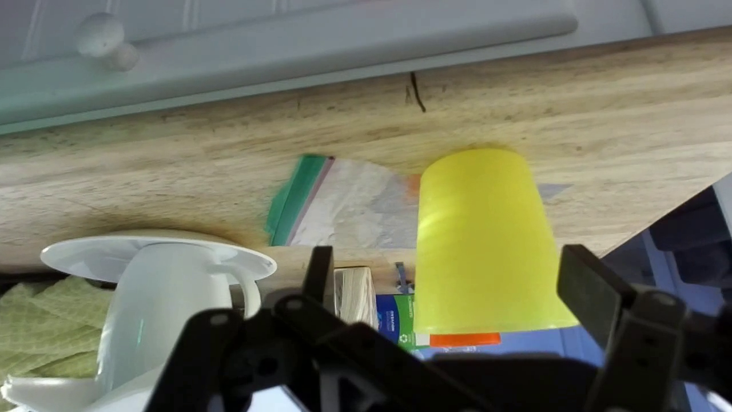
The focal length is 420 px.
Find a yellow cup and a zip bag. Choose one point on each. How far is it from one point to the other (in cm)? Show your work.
Yellow cup: pixel (485, 245), depth ≈ 18.4 cm
Zip bag: pixel (361, 201), depth ≈ 27.2 cm
Difference in the image plane ≈ 6.0 cm
Depth difference = 27.2 − 18.4 = 8.8 cm
Distance = √(difference in the image plane² + depth difference²) = √(6.0² + 8.8²) = 10.7 cm
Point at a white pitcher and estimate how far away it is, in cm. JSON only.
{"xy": [166, 292], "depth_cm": 29.9}
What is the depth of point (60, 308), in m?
0.40
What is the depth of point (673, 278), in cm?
294.7
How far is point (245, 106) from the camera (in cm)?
19.0
